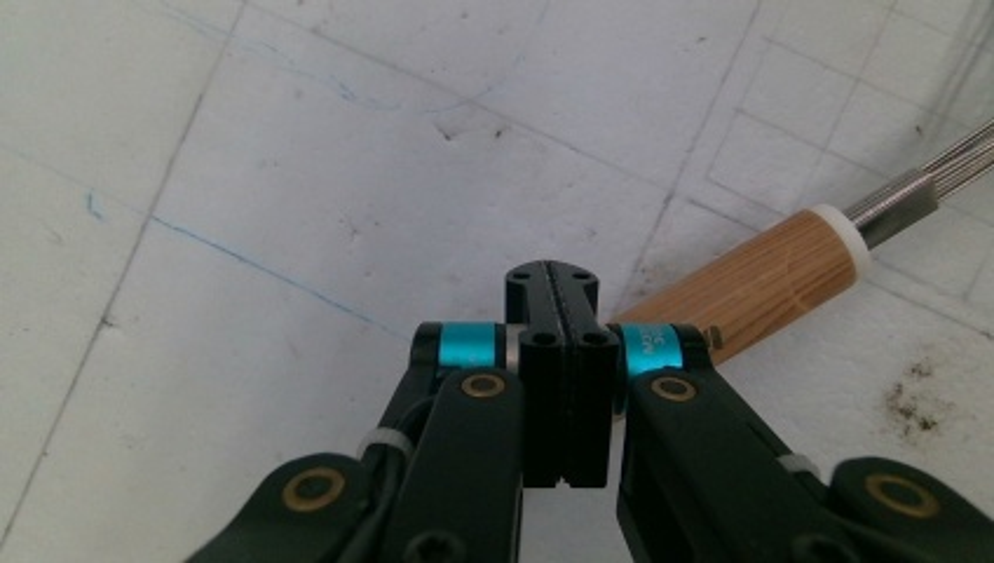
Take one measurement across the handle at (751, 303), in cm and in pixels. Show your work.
Real span ≈ 1.9 cm
Edge pixels: (725, 257), (769, 334)
Span in pixels = √((769 − 725)² + (334 − 257)²) = 89 px
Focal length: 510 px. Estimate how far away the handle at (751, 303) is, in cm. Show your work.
Depth = focal length × real span ÷ span in pixels = 510 × 1.9 ÷ 89 = 10.9 cm
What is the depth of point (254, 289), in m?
0.139
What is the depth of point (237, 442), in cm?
13.9
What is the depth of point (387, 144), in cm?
13.7
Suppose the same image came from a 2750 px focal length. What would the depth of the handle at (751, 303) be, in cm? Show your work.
Depth = focal length × real span ÷ span in pixels = 2750 × 1.9 ÷ 89 = 58.7 cm
